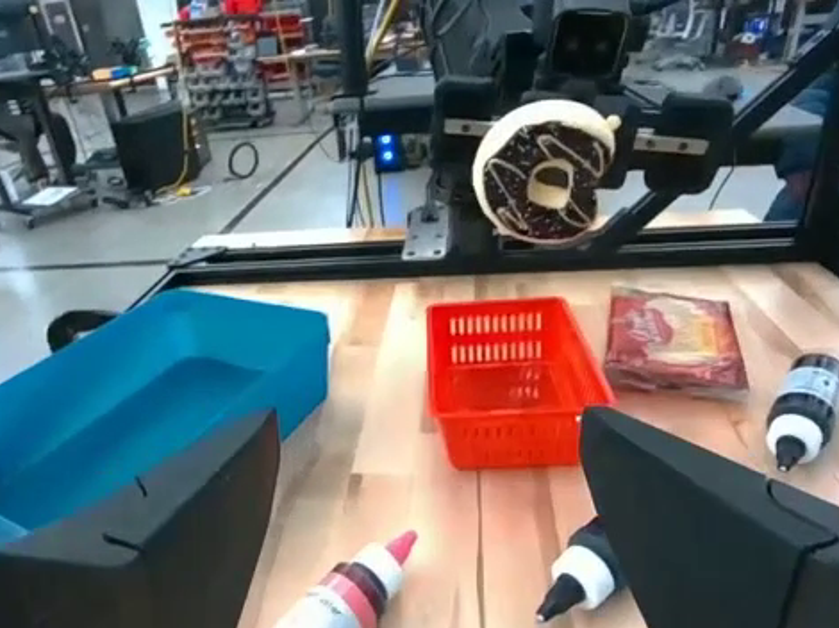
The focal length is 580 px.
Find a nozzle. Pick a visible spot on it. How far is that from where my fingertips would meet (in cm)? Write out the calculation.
Where the fingertips would meet: at (435, 427), depth ≈ 11.0 cm
Nozzle: at (564, 596), depth ≈ 28.1 cm
Forward = object depth - fingertip depth = 28.1 - 11.0 = 17.1 cm
Right of the fingertips ≈ 7.9 cm
Down from the fingertips ≈ 11.3 cm
Straight-line distance = √(forward² + right² + down²) = √(17.1² + 7.9² + 11.3²) = 22.0 cm
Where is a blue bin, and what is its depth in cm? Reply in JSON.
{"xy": [207, 357], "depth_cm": 55.1}
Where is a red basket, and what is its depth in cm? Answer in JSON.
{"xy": [516, 377], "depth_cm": 47.9}
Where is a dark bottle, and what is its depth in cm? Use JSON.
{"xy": [802, 413], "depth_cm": 35.9}
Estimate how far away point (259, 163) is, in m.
4.78
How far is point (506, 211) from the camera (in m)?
0.32
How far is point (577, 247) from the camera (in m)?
0.64
